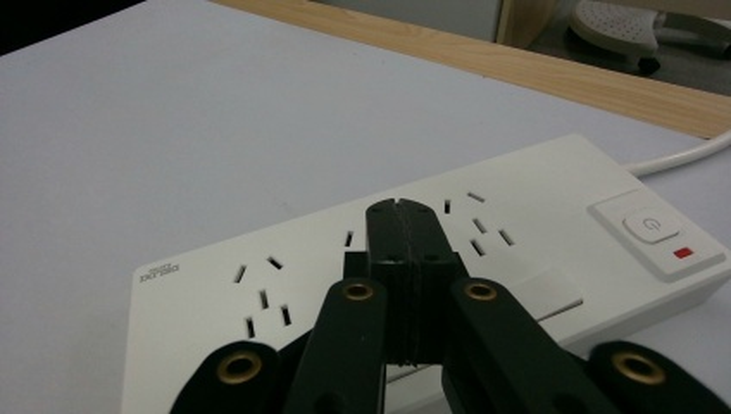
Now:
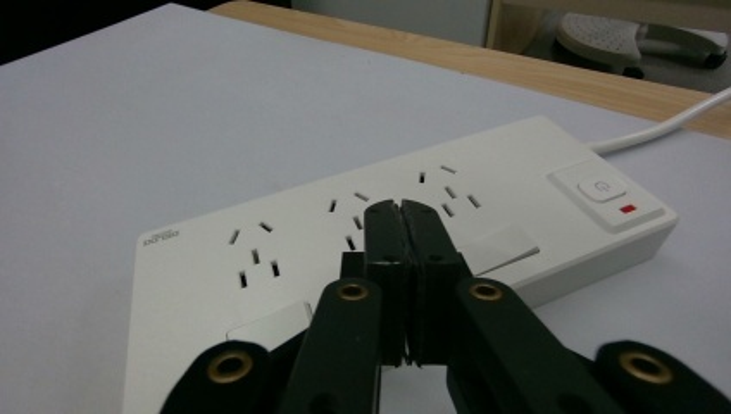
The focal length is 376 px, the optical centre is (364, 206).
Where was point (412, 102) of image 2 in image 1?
[431, 109]
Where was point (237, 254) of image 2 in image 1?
[243, 295]
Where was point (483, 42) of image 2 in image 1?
[494, 34]
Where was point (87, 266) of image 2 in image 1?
[80, 294]
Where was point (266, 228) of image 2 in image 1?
[275, 264]
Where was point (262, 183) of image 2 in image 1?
[270, 201]
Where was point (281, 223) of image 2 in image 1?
[292, 258]
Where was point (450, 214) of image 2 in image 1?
[480, 253]
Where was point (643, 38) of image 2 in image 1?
[661, 27]
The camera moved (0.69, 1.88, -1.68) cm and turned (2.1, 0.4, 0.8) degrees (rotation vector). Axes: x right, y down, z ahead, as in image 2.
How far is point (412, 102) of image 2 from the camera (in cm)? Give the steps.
Same point in image 1: (431, 109)
Lens distortion: small
Without the rotation = (431, 109) rotated by (-2.1, -0.4, -0.8) degrees = (426, 123)
Disparity in y = 123 - 102 = 21 px
Pixels from centre = 123 - 206 = -83 px
Depth = (focal length * move down - pixels from centre * move ahead) / disparity = (376 * 1.88 - (-83) * (-1.68)) / 21 = (706.88 - 139.44) / 21 = 567.44 / 21 = 27.0 cm
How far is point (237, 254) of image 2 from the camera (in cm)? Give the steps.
Same point in image 1: (243, 295)
Lens distortion: small
Without the rotation = (243, 295) rotated by (-2.1, -0.4, -0.8) degrees = (240, 312)
Disparity in y = 312 - 254 = 58 px
Pixels from centre = 312 - 206 = 106 px
Depth = (focal length * move down - pixels from centre * move ahead) / disparity = (376 * 1.88 - 106 * (-1.68)) / 58 = (706.88 - (-178.08)) / 58 = 884.96 / 58 = 15.3 cm
